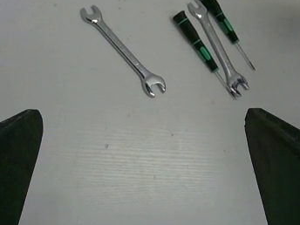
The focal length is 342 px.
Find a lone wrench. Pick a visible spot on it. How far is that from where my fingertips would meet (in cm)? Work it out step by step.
Where the fingertips would meet: at (142, 115), depth ≈ 14.9 cm
Lone wrench: at (123, 51), depth ≈ 42.7 cm
Forward = object depth − fingertip depth = 42.7 − 14.9 = 27.8 cm
Right of the fingertips ≈ -3.5 cm
Down from the fingertips ≈ -5.0 cm
Straight-line distance = √(forward² + right² + down²) = √(27.8² + (-3.5)² + (-5.0)²) = 28.5 cm
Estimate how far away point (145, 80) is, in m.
0.426
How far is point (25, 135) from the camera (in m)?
0.131
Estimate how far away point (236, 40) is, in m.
0.495
